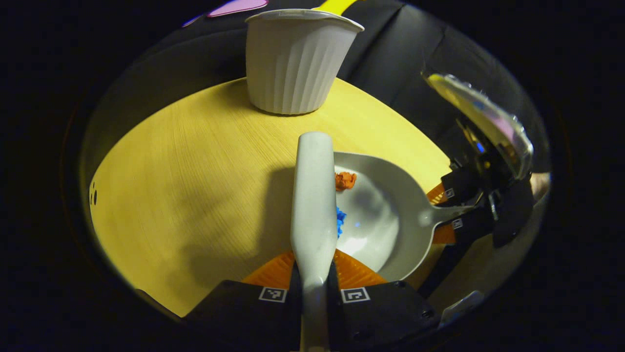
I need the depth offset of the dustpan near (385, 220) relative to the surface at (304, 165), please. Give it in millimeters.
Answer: 69 millimetres
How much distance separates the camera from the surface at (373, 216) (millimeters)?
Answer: 196 millimetres
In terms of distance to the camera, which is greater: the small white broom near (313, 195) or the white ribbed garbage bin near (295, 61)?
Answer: The white ribbed garbage bin
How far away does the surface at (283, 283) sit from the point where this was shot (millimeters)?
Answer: 77 millimetres
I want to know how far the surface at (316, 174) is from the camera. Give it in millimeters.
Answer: 124 millimetres
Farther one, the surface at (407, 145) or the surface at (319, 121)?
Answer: The surface at (407, 145)
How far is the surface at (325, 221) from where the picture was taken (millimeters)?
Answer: 108 millimetres
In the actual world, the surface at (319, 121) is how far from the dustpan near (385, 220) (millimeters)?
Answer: 223 millimetres
